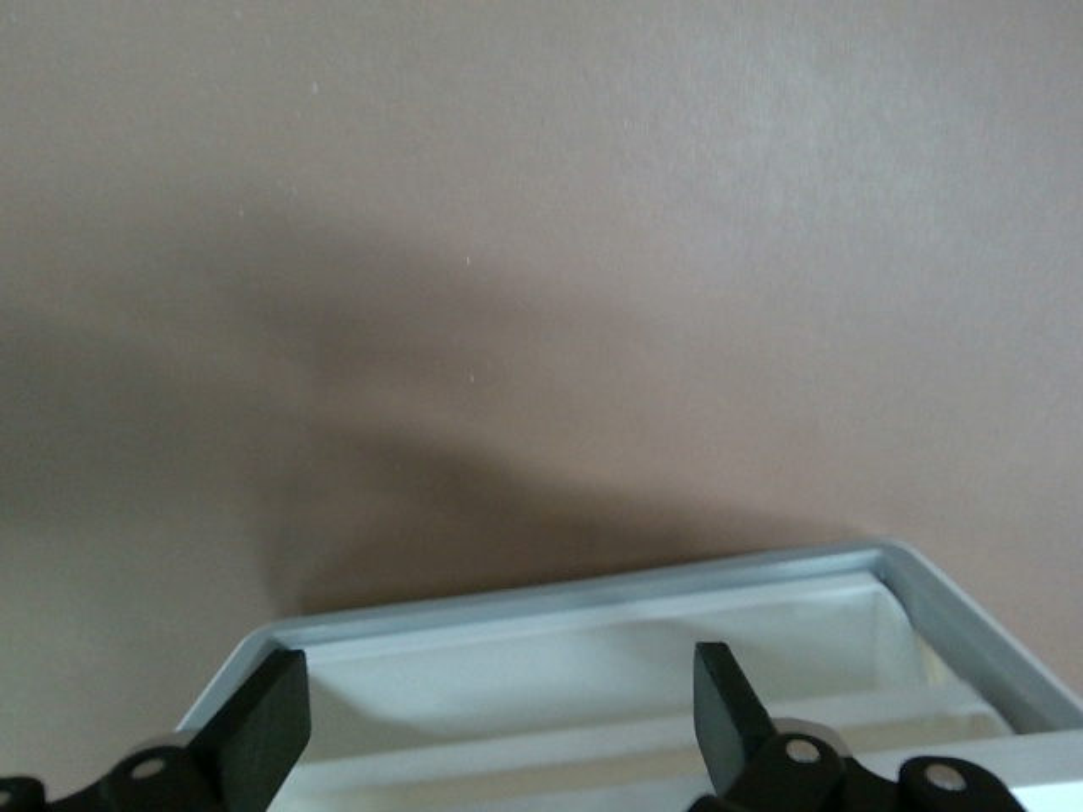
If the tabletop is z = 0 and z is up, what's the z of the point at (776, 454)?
0.0 cm
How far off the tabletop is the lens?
24.9 cm
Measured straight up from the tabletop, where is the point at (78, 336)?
0.0 cm
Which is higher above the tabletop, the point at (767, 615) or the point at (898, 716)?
The point at (898, 716)
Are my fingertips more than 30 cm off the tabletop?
No
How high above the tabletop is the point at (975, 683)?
7.8 cm
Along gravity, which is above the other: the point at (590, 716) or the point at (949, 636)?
The point at (949, 636)
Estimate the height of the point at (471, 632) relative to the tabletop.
2.3 cm
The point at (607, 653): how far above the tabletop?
2.6 cm
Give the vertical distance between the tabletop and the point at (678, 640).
2.5 cm
